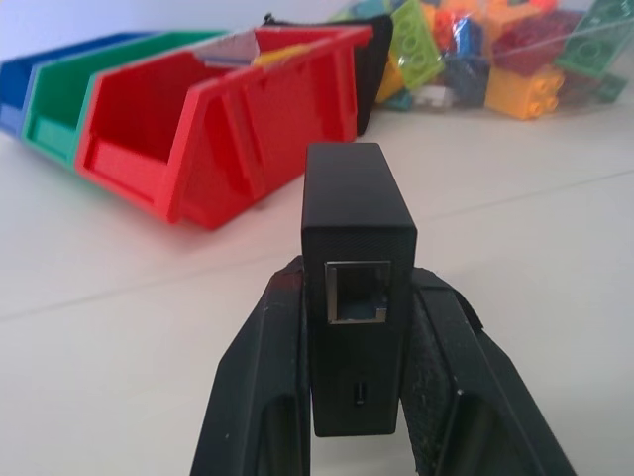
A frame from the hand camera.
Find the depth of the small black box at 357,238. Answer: Around 7.0 centimeters
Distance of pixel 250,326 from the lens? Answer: Around 6.8 centimeters
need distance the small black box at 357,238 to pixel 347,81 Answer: Around 24.4 centimeters
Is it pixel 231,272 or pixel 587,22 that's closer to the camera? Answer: Pixel 231,272
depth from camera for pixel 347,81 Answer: Around 28.5 centimeters
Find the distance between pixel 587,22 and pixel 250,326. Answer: Around 33.6 centimeters
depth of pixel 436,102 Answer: Around 33.6 centimeters
